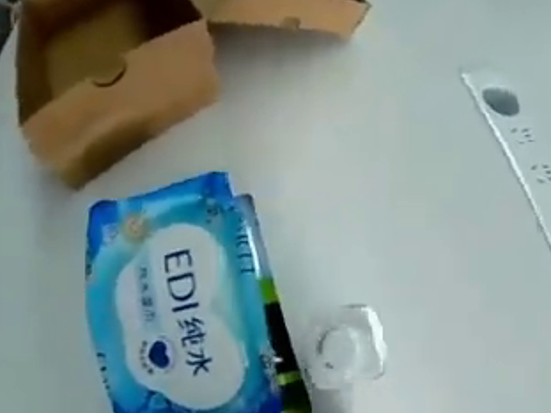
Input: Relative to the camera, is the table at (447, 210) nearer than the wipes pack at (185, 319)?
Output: No.
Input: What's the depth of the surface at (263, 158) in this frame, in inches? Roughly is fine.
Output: 12in.
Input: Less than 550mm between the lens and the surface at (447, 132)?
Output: Yes.
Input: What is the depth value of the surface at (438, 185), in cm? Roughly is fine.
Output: 27cm.
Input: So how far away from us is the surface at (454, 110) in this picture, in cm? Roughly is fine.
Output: 31cm.
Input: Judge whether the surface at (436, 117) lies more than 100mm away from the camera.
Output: Yes.
